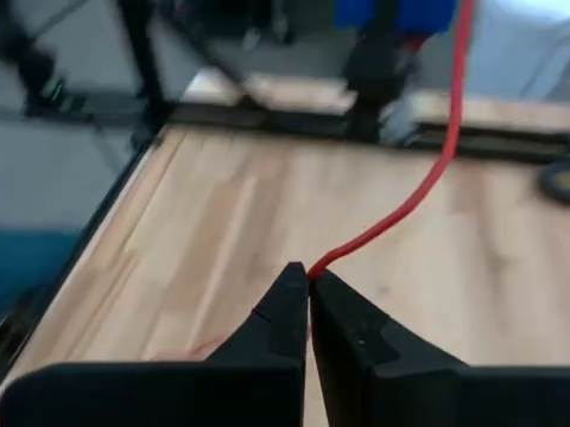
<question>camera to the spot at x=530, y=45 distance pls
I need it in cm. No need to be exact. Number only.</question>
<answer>145</answer>
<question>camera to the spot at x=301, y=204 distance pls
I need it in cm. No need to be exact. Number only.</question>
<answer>57</answer>
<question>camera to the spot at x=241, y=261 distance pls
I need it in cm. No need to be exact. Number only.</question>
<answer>51</answer>
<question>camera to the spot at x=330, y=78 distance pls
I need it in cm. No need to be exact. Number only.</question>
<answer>216</answer>
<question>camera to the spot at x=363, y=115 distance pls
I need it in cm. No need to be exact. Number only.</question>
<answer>63</answer>
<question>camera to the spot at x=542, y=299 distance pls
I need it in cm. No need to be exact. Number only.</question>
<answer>47</answer>
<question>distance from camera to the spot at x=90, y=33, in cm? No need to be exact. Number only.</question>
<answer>259</answer>
